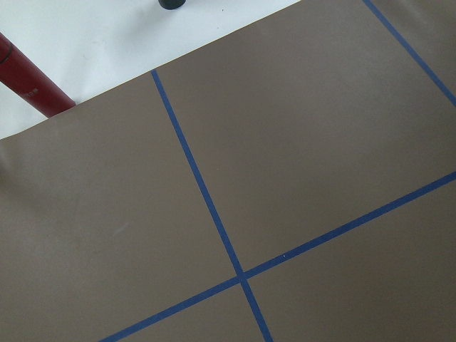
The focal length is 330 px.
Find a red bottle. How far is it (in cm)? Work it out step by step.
Location: (29, 78)
Opposite edges: (15, 92), (38, 68)
Size in the image = sqrt((38 - 15)^2 + (92 - 68)^2) = 33 px
Real size ≈ 5.5 cm
Depth = focal length * real size / size in the image = 330 * 5.5 / 33 = 55.0 cm
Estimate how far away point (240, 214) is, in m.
0.486
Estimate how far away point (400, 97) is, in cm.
51.2
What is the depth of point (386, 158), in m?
0.483
